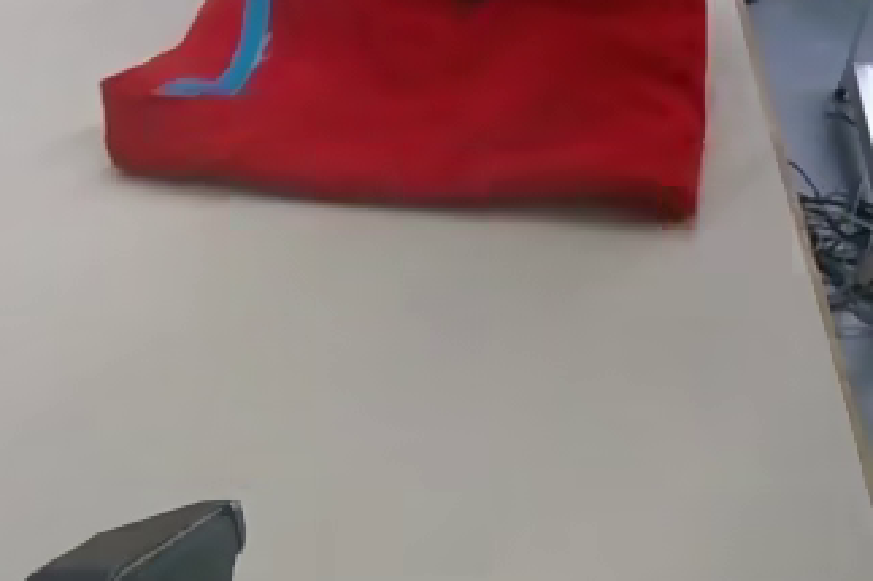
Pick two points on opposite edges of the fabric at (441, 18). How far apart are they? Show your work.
Real size ≈ 19.1 cm
Edge pixels: (203, 5), (705, 34)
Apparent size = √((705 - 203)² + (34 - 5)²) = 503 px
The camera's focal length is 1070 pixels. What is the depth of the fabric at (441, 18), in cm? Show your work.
Distance = focal length · real size / apparent size = 1070 · 19.1 / 503 = 40.6 cm
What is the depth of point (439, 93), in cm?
38.0
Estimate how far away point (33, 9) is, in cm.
42.7
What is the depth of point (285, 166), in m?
0.347
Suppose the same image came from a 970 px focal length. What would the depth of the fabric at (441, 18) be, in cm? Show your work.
Distance = focal length · real size / apparent size = 970 · 19.1 / 503 = 36.8 cm
